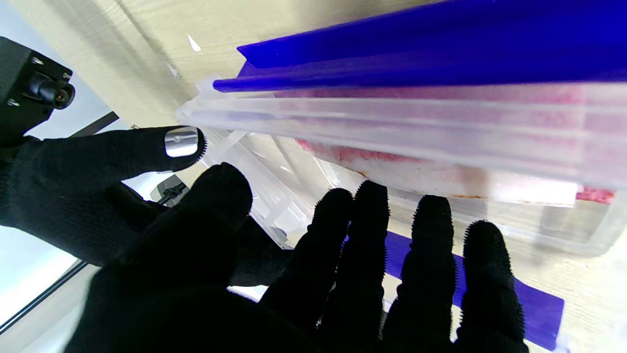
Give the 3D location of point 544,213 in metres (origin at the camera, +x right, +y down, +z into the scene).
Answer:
(0.112, 0.017, 0.132)

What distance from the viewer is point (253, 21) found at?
15.7 centimetres

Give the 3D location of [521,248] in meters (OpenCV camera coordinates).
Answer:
(0.120, 0.042, 0.158)

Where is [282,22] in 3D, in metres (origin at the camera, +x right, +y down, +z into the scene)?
(-0.019, -0.085, 0.146)

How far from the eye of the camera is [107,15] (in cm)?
25.9

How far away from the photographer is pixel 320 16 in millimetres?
130

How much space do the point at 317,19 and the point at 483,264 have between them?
0.134 metres

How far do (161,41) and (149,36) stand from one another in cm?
1.9

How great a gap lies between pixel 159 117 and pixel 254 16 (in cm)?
29.7

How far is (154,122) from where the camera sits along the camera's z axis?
1.353 ft

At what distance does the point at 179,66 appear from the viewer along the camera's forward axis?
0.246m

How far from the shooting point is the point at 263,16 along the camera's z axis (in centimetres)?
15.0

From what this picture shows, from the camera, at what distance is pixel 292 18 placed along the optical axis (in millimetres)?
140

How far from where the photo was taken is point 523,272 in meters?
0.171

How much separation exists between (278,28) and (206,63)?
0.095 meters

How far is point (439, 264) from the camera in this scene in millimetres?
103
